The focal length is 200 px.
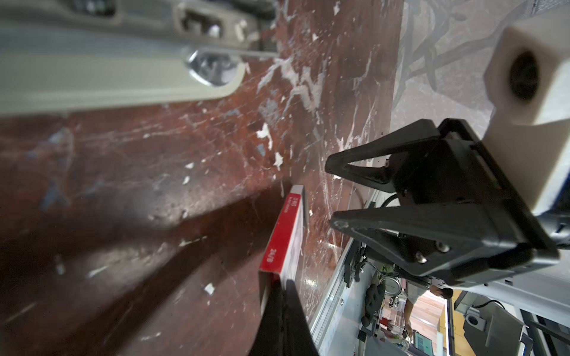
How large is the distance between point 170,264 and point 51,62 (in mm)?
72

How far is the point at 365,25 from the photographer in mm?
248

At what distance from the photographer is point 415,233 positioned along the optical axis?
11.3cm

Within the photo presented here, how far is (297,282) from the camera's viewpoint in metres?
0.200

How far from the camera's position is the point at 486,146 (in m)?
0.133

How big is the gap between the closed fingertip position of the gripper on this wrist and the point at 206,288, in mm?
41

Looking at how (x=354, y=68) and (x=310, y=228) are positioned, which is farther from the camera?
(x=354, y=68)

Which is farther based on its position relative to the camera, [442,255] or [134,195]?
[442,255]

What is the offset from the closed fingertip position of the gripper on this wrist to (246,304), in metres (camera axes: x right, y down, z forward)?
(-0.025, 0.030, 0.042)

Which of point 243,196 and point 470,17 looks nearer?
point 243,196

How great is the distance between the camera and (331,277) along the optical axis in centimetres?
30.1

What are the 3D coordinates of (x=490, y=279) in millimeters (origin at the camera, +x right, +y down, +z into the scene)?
(127, 59, 122)

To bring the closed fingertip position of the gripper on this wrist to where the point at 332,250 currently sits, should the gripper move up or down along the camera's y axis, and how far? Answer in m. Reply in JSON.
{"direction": "down", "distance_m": 0.047}

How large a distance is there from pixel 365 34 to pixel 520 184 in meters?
0.228

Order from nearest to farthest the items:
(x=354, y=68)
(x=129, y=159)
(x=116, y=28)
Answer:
(x=116, y=28), (x=129, y=159), (x=354, y=68)

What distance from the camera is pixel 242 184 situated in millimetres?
114

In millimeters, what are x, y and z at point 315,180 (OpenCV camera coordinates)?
(31, 3, 199)

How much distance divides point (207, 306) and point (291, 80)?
0.456ft

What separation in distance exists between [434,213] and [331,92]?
0.439ft

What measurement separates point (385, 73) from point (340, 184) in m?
0.272

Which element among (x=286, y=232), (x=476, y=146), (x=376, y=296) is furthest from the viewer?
(x=376, y=296)

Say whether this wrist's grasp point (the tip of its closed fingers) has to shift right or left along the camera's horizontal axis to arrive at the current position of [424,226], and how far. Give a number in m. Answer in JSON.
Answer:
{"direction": "right", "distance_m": 0.078}

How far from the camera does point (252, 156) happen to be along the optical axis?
0.118 m

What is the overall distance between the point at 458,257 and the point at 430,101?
55.5 cm

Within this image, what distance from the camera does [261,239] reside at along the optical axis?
13.8cm

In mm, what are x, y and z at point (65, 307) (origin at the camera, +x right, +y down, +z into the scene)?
(-66, 37, 60)

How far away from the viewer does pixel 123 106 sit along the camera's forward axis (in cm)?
6.4
